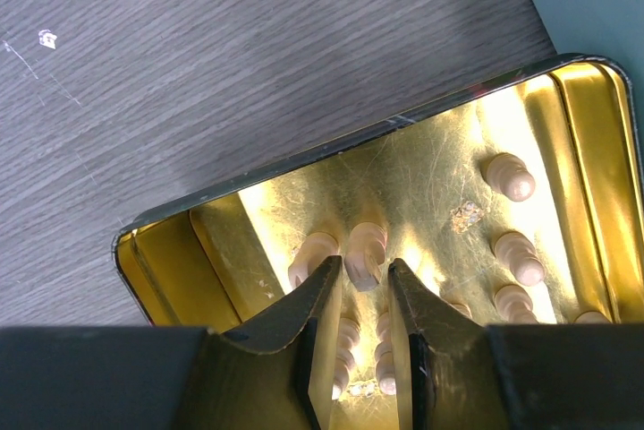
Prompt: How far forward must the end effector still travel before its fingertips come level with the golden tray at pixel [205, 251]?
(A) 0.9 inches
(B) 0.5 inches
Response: (A)

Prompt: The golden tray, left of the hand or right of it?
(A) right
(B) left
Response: (B)

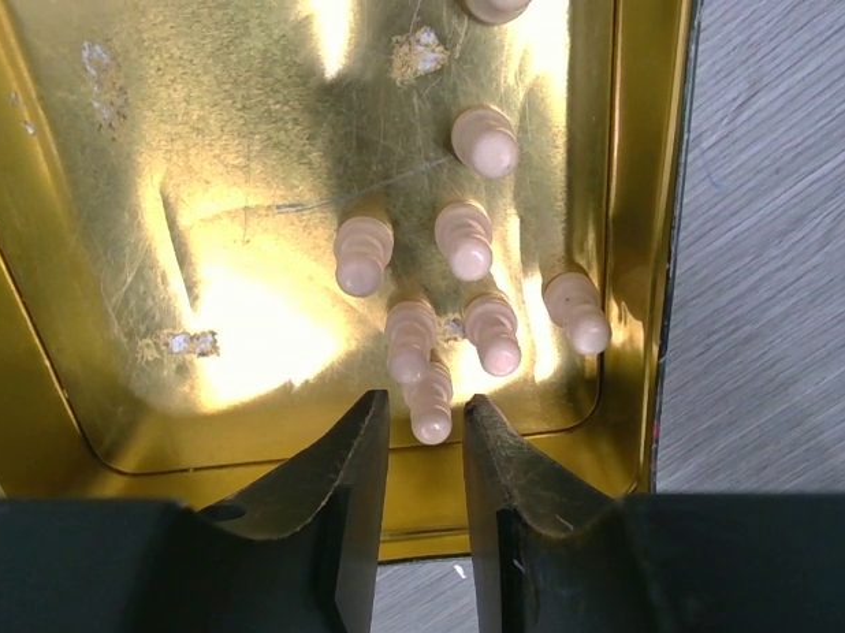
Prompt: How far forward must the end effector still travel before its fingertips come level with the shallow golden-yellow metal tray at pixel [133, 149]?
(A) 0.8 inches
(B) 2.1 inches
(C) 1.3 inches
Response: (B)

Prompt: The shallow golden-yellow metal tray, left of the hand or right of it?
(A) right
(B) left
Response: (B)

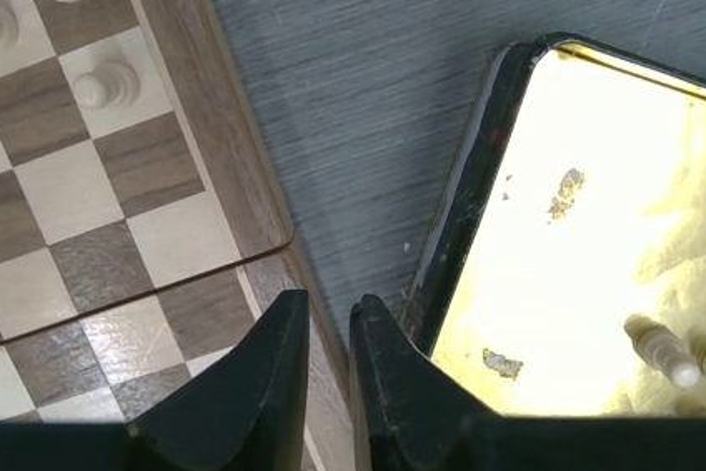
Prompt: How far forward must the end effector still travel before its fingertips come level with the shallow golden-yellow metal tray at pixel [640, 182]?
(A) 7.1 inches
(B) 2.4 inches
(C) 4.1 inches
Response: (C)

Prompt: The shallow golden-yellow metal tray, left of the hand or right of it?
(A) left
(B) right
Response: (B)

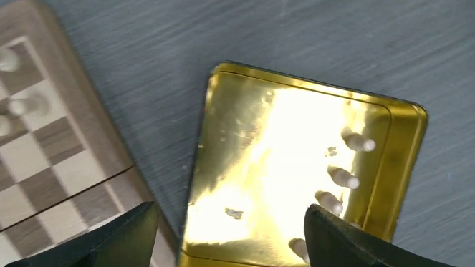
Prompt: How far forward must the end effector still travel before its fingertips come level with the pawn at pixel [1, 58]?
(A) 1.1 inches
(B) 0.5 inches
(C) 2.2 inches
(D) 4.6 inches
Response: (D)

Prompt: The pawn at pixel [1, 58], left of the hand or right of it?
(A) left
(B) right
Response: (A)

